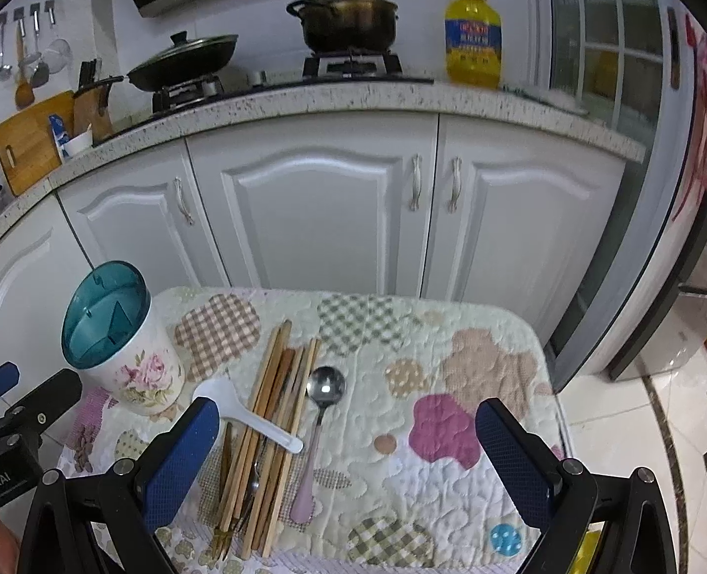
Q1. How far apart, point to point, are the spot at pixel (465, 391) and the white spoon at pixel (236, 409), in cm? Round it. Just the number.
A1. 24

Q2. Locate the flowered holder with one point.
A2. (142, 374)

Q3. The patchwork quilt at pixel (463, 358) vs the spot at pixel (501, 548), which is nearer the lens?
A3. spot at pixel (501, 548)

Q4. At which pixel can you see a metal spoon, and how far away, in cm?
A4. (322, 393), 29 cm

